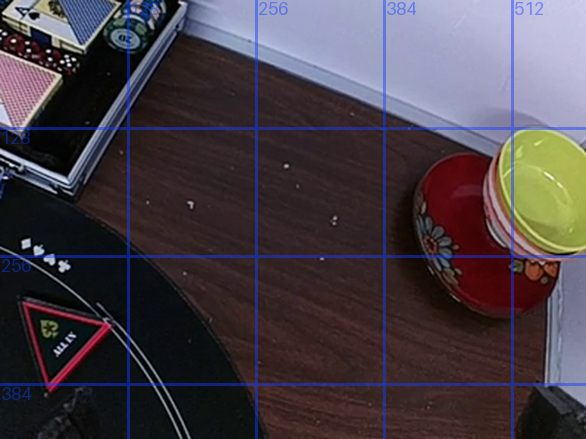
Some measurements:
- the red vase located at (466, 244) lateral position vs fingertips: 13.3 cm to the right
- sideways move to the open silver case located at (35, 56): 22.7 cm to the left
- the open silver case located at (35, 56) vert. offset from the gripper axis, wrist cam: 2.0 cm up
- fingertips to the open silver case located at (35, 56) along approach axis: 30.3 cm
